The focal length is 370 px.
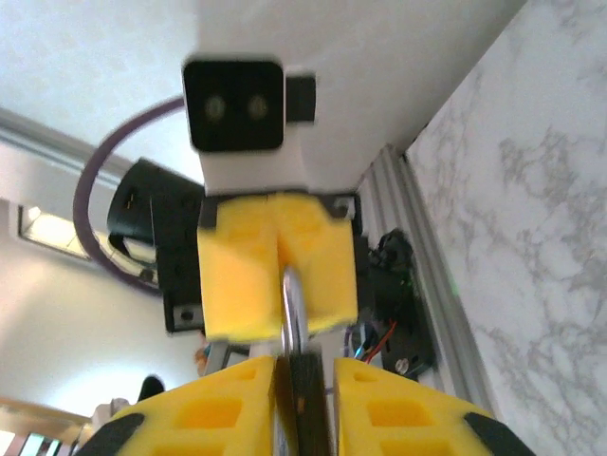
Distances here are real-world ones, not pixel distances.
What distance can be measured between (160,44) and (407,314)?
51.7 cm

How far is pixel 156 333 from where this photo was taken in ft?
9.84

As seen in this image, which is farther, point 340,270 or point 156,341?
point 156,341

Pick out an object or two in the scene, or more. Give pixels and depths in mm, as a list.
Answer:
- lock (304,393): 82 mm

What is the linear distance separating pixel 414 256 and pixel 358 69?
0.31 m

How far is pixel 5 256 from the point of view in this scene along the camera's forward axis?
113.92 inches

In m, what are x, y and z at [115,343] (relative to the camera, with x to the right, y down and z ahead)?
(-1.458, 0.870, 2.875)

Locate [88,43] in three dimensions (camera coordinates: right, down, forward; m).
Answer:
(-0.324, -0.283, 0.558)

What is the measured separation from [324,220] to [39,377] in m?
3.31

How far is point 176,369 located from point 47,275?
126.7cm

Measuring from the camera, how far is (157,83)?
59.8 cm

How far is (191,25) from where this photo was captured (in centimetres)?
53.7

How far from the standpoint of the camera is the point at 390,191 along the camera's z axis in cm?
58.2

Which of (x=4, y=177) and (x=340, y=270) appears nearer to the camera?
(x=340, y=270)

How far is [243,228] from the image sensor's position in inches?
4.78

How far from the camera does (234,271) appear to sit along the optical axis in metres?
0.11

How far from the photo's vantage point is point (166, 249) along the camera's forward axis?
0.549ft

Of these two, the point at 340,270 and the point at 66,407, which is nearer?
the point at 340,270
